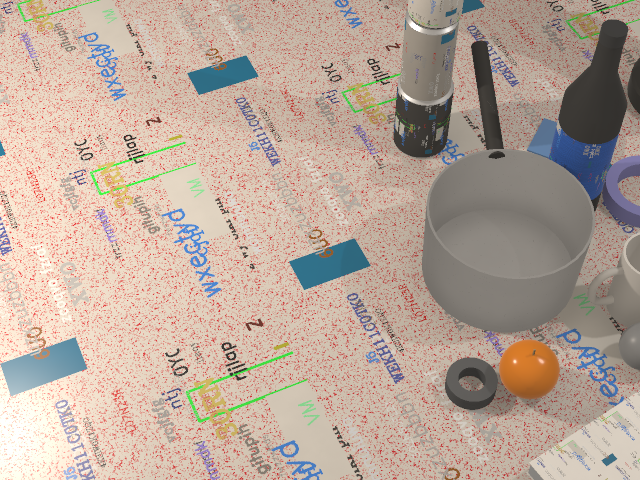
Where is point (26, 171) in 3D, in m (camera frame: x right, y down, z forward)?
(-0.396, -0.092, 1.575)

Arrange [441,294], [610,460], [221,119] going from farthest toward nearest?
1. [221,119]
2. [441,294]
3. [610,460]

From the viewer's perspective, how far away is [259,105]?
1653 millimetres

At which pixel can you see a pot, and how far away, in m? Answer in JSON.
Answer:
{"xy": [504, 229], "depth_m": 1.512}

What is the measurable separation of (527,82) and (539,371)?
528 millimetres

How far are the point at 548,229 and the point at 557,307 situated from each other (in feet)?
0.449

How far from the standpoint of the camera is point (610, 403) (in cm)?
135.9

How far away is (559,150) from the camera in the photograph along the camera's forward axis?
1445 mm

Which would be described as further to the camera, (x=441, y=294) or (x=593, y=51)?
(x=593, y=51)

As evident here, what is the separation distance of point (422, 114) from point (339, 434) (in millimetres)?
443

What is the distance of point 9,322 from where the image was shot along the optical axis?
1.425m

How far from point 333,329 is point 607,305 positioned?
340 mm

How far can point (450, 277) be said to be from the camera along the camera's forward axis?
4.523 ft

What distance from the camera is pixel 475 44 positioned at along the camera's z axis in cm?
152.4

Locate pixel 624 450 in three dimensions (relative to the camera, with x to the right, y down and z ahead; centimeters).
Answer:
(33.8, 23.3, 129.4)

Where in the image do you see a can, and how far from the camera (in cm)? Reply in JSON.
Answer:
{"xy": [427, 60], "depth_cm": 144.4}

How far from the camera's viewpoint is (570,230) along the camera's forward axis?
146.8 cm

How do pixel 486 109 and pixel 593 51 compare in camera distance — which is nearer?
pixel 486 109

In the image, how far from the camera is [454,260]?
4.423 ft
